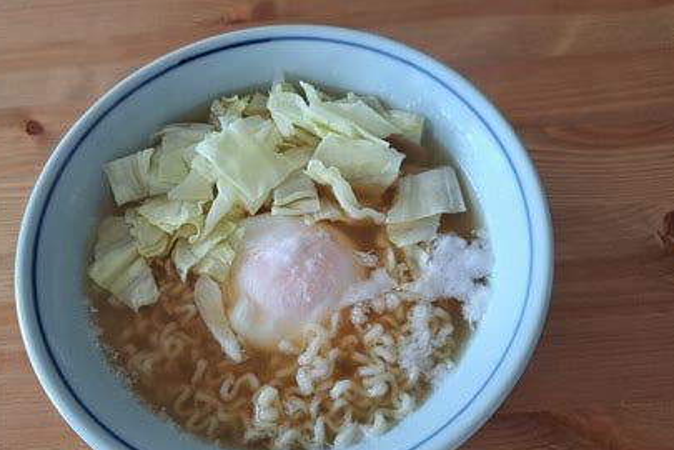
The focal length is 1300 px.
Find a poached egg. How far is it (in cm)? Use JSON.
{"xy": [287, 279], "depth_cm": 48.3}
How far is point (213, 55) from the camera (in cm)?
48.8
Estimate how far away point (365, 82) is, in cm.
49.4
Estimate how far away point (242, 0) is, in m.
0.553
